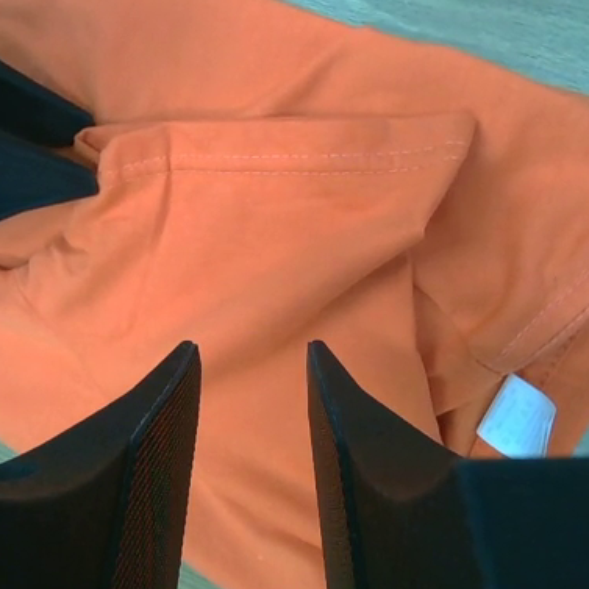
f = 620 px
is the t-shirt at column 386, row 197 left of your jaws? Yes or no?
No.
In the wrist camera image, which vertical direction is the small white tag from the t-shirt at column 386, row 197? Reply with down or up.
Down.
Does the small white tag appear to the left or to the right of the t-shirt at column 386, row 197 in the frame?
Right.
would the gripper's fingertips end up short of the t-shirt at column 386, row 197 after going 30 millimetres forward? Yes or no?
Yes.
